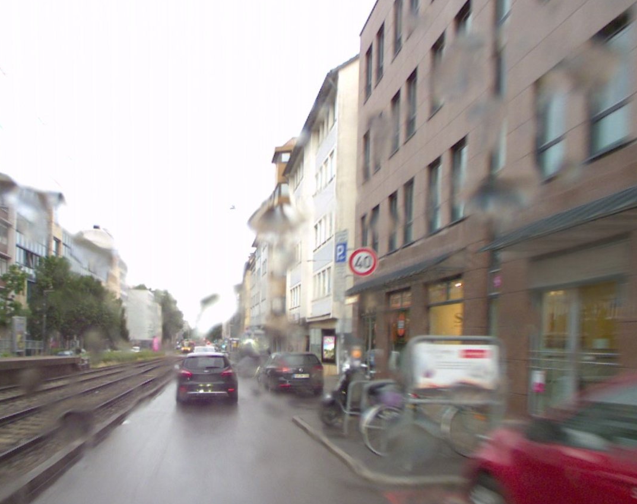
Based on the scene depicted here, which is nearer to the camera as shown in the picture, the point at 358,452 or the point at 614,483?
the point at 614,483

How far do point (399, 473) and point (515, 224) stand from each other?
24.5 feet

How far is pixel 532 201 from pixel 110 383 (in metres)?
17.6

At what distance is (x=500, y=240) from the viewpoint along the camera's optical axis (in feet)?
39.2

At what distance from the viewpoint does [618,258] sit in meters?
10.2

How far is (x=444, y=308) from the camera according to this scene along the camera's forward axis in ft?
60.1

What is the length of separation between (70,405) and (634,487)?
1457 centimetres

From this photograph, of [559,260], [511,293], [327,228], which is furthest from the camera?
[327,228]

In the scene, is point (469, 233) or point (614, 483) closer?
point (614, 483)

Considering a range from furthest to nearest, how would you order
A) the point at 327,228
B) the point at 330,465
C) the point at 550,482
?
the point at 327,228, the point at 330,465, the point at 550,482

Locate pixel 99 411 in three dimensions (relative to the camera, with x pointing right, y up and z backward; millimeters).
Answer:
(-5465, -3894, -13281)

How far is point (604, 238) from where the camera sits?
10544 millimetres

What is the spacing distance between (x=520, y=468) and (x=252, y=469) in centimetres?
370

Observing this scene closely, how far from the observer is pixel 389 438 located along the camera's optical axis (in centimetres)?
790

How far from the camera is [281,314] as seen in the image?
4593 cm

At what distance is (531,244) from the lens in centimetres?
1206

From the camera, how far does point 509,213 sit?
44.1 ft

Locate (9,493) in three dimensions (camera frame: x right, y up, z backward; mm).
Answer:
(-3009, -2304, -4876)

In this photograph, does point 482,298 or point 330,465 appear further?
point 482,298

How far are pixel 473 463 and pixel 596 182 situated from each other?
741 centimetres

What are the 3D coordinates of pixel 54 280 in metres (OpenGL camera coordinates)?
(-27.33, -2.56, -55.69)

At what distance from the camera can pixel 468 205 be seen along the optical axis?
15403 mm

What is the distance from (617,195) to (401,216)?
10.8 m
